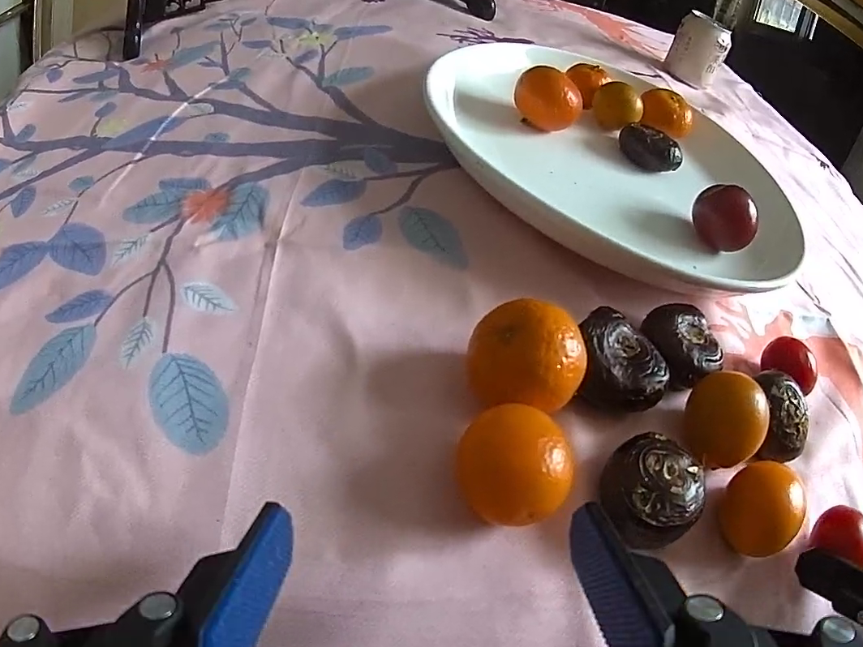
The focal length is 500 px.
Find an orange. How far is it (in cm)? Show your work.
Pixel: (512, 459)
Edge pixels: (515, 404), (515, 525)
Size in the image = 525 - 404 = 121 px
True size: about 3.6 cm
Distance from the camera = focal length * true size / size in the image = 500 * 3.6 / 121 = 14.9 cm
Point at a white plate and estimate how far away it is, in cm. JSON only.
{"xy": [571, 184], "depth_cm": 25.3}
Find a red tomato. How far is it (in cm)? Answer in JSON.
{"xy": [792, 357], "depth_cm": 19.0}
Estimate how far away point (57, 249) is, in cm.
18.6
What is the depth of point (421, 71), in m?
0.31
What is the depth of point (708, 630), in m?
0.07
